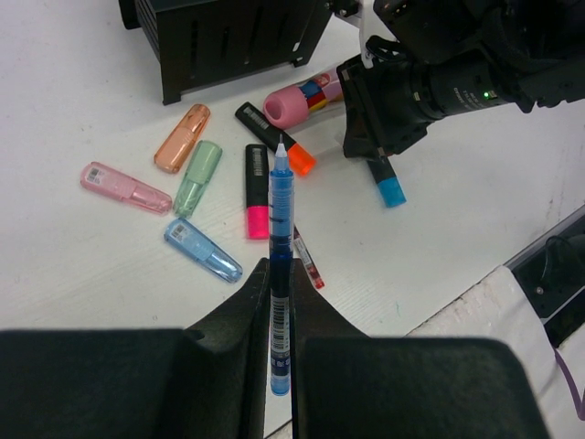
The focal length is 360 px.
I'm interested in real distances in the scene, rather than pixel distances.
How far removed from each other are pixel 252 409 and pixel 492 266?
17.65 inches

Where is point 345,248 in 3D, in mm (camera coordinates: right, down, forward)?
(54, 30, 404)

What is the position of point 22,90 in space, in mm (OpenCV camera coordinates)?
(-270, -129, 345)

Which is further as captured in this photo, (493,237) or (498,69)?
(493,237)

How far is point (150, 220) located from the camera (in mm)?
350

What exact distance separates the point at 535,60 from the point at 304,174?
0.237 m

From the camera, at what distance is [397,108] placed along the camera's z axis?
31.1 centimetres

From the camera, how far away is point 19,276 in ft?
1.009

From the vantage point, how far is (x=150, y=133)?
371 millimetres

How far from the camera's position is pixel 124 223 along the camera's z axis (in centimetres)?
34.3

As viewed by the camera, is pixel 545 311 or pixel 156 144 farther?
pixel 545 311

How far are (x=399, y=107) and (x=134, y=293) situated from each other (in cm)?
29.3

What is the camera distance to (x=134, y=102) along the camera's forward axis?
37.4cm

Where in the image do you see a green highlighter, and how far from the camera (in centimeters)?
(197, 176), 36.1 centimeters

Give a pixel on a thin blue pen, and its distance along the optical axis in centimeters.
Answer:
(280, 206), 13.3 centimeters

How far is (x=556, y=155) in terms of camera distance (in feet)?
1.781

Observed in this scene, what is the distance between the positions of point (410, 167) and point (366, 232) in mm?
112

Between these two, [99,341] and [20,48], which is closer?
[99,341]

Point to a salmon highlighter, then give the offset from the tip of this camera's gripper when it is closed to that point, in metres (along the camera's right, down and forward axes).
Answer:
(181, 137), offset (-0.112, -0.111, 0.218)

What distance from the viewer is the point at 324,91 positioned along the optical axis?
15.71 inches

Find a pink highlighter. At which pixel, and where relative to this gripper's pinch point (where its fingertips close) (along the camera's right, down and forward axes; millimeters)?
(257,203), offset (-34, -44, 221)
